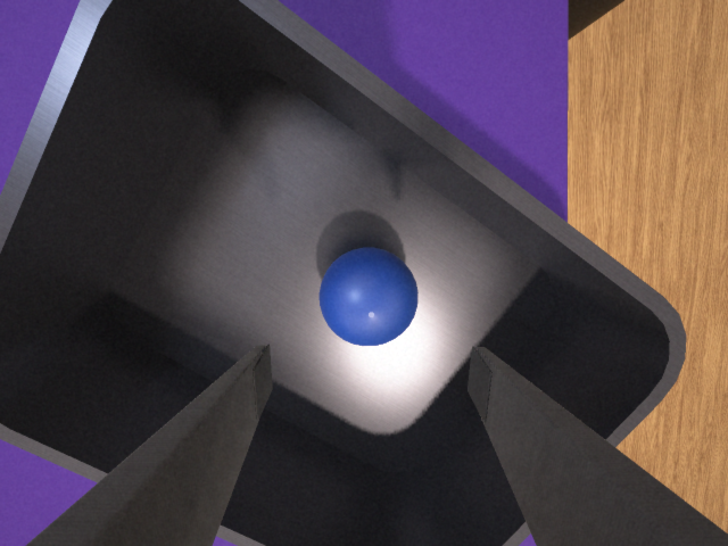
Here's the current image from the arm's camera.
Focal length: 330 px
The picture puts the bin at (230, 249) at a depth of twenty-one centimetres.
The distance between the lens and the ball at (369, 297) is sixteen centimetres.
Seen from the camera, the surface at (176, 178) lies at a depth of twenty centimetres.
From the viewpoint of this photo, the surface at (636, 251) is one hundred sixteen centimetres away.
